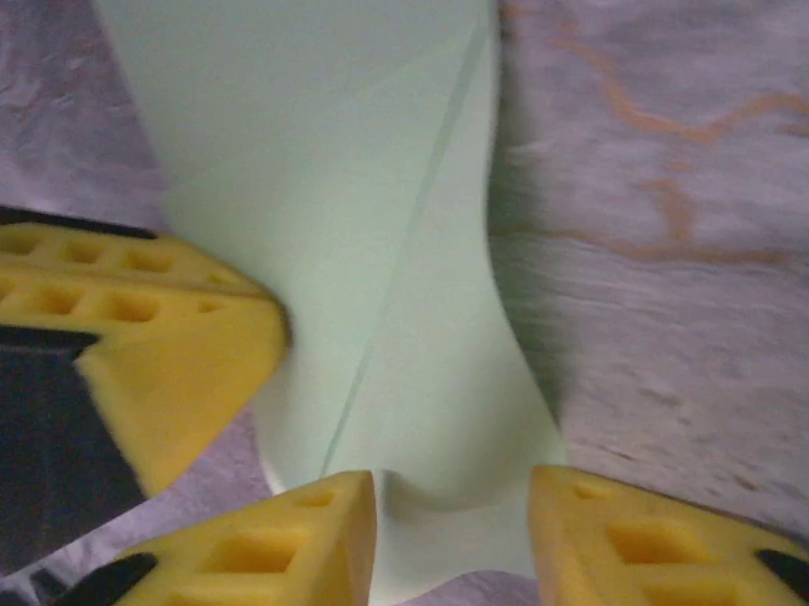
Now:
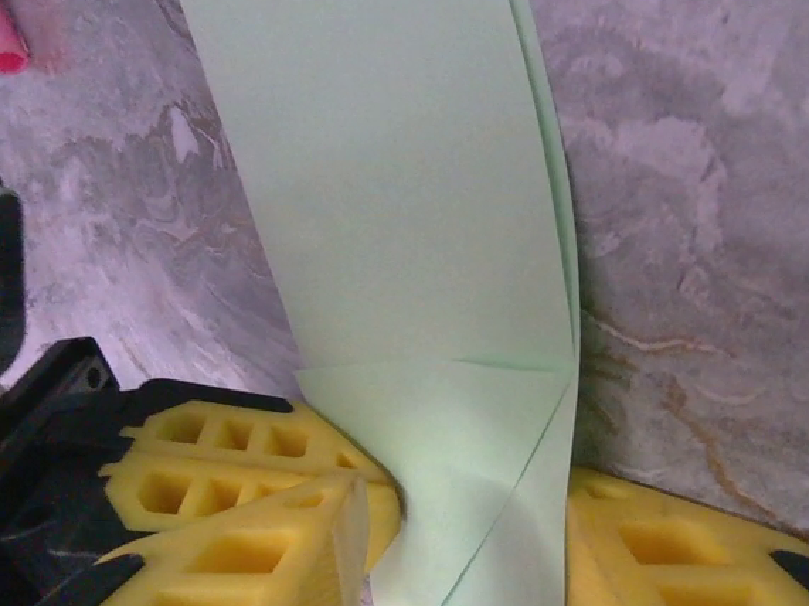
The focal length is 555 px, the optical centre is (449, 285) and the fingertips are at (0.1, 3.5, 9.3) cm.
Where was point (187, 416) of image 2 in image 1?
[18, 234]
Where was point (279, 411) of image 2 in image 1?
[138, 237]
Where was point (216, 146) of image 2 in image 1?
out of view
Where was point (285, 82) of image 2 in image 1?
out of view
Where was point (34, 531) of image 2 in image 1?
out of view
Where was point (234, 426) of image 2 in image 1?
[80, 246]
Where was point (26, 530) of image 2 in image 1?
out of view
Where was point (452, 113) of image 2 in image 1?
out of view
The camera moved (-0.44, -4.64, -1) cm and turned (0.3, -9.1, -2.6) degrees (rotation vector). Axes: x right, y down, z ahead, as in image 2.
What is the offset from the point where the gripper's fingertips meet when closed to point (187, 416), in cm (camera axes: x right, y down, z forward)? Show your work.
Same point in image 1: (18, 234)
Lens distortion: small
Corrected for the turn = (18, 234) rotated by (-0.3, 9.1, 2.6) degrees = (147, 226)
Parallax in y = 226 - 416 = -190 px
Pixels from centre = 226 - 285 = -59 px
Depth = (focal length * move down - pixels from centre * move ahead) / parallax = (555 * (-4.64) - (-59) * (-1)) / (-190) = (-2575.2 - 59) / (-190) = -2634.2 / (-190) = 13.9 cm
Right of the camera = (x - centre x) * depth / focal length = (187 - 449) * 13.9 / 555 = -6.6 cm
Down from the camera = (y - centre y) * depth / focal length = (416 - 285) * 13.9 / 555 = 3.3 cm
Offset = (right, down, depth) - fingertips = (-6.6, 3.3, 13.9) - (0.1, 3.5, 9.3) = (-6.7, -0.2, 4.6) cm
Between the fingers? no
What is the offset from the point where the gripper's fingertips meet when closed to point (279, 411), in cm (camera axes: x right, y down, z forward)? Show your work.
Same point in image 1: (138, 237)
Lens distortion: small
Corrected for the turn = (138, 237) rotated by (-0.3, 9.1, 2.6) degrees = (247, 232)
Parallax in y = 232 - 411 = -179 px
Pixels from centre = 232 - 285 = -53 px
Depth = (focal length * move down - pixels from centre * move ahead) / parallax = (555 * (-4.64) - (-53) * (-1)) / (-179) = (-2575.2 - 53) / (-179) = -2628.2 / (-179) = 14.7 cm
Right of the camera = (x - centre x) * depth / focal length = (279 - 449) * 14.7 / 555 = -4.5 cm
Down from the camera = (y - centre y) * depth / focal length = (411 - 285) * 14.7 / 555 = 3.3 cm
Offset = (right, down, depth) - fingertips = (-4.5, 3.3, 14.7) - (0.1, 3.5, 9.3) = (-4.6, -0.2, 5.4) cm
Between the fingers? no
